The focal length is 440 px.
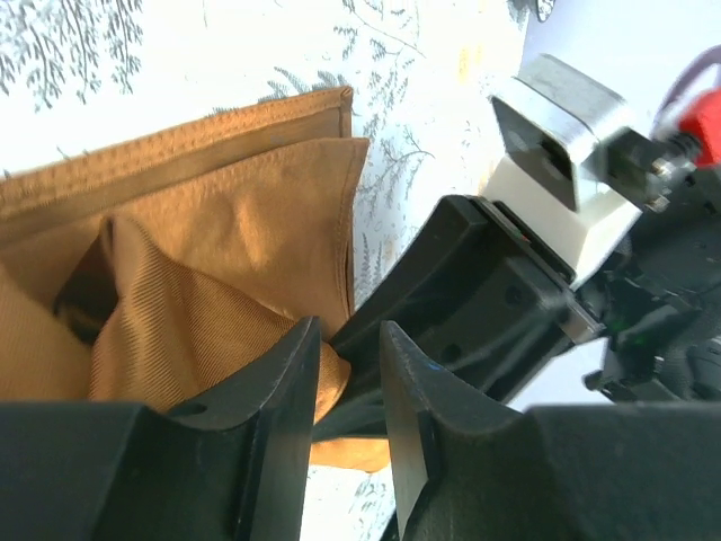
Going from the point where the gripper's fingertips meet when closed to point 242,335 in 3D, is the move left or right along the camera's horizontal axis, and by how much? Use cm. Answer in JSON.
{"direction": "left", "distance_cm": 3.6}

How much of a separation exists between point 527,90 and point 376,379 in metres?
0.119

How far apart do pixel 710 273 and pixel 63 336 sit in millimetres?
243

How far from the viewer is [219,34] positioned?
129mm

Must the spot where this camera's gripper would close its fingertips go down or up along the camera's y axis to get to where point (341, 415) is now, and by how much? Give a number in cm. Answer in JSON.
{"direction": "down", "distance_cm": 4.1}

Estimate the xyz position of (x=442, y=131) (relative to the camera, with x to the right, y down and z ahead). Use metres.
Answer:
(0.068, -0.108, 0.332)

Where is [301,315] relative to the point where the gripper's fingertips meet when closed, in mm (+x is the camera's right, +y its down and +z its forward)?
(-22, 1, 55)

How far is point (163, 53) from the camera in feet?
0.377

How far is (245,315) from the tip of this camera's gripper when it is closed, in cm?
3.7

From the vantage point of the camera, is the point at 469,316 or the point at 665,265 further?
the point at 665,265

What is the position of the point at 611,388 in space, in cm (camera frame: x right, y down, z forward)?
(14.2, 6.2, 23.9)

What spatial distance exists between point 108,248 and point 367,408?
123 mm

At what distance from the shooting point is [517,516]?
0.035 metres

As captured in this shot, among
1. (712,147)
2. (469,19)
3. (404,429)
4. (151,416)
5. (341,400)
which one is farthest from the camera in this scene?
(469,19)

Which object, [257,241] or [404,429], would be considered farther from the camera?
[257,241]

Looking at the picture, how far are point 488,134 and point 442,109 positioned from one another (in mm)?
167

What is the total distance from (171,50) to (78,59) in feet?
0.086

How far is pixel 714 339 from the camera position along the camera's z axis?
0.229m

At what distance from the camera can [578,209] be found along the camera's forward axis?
0.515ft

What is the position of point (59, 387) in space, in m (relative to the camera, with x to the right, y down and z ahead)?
(-0.070, 0.027, 0.104)

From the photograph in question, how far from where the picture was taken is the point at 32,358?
0.098 metres

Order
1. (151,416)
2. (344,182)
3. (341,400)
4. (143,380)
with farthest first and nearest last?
1. (344,182)
2. (341,400)
3. (143,380)
4. (151,416)

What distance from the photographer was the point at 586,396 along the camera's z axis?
0.692 m

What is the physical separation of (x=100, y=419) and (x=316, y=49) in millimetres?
171

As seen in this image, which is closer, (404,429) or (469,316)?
(404,429)

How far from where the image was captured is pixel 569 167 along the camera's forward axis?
14.6 cm

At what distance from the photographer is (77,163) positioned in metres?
0.102
